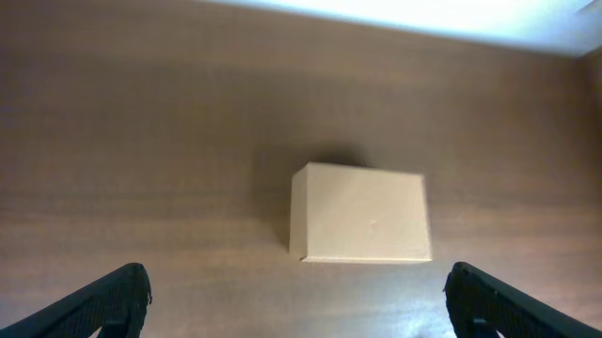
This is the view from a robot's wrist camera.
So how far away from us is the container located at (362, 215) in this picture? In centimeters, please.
44.9 centimeters
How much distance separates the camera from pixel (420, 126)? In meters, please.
0.649 meters
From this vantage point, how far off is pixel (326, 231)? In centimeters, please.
42.7 centimeters
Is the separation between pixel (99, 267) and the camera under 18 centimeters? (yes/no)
No
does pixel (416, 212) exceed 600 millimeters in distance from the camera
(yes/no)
No
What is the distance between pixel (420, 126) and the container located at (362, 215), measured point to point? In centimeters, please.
30.4 centimeters
